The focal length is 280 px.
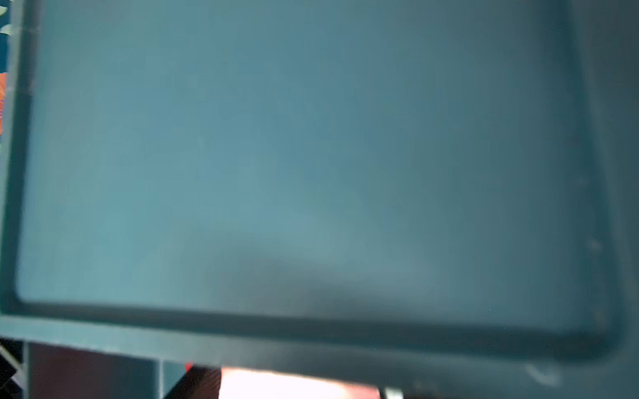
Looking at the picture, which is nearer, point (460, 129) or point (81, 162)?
point (460, 129)

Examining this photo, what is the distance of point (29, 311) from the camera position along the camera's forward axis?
80 millimetres

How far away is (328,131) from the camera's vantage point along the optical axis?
62 mm

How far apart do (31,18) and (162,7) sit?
0.200 ft

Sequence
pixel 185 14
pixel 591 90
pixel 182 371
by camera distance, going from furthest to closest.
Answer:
pixel 182 371 → pixel 185 14 → pixel 591 90

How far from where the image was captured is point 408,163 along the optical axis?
0.190ft

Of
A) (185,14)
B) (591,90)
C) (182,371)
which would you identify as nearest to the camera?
(591,90)

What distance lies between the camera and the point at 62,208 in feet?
0.264

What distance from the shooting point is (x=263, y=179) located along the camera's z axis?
2.55 inches

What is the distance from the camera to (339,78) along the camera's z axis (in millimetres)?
63

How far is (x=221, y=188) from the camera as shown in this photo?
0.067 meters

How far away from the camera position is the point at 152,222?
0.071 metres

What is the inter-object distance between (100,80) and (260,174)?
0.214 feet

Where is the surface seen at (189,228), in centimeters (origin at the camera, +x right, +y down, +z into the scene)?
(-3.4, 0.7, 6.9)

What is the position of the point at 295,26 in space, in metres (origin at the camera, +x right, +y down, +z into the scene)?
(-0.006, -0.038, 0.067)

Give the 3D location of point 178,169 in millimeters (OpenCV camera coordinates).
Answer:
(-38, -7, 71)

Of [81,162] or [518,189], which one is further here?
[81,162]

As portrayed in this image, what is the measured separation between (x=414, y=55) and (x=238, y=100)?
4.1 centimetres

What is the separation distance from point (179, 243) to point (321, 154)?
43 mm

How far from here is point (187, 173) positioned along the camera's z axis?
0.230ft

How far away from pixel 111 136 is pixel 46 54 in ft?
0.155

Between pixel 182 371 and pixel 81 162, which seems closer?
pixel 81 162

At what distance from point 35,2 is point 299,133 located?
4.63 inches
